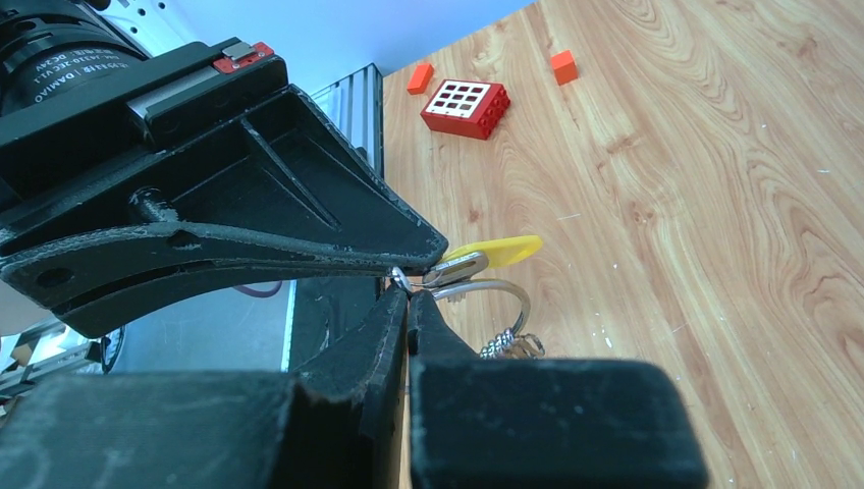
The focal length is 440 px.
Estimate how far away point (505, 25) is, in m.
0.64
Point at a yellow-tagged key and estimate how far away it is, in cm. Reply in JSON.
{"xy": [499, 250], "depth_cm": 16.7}
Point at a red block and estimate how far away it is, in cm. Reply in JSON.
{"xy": [466, 107], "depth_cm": 54.0}
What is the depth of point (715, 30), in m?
0.47
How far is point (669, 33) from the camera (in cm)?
49.3
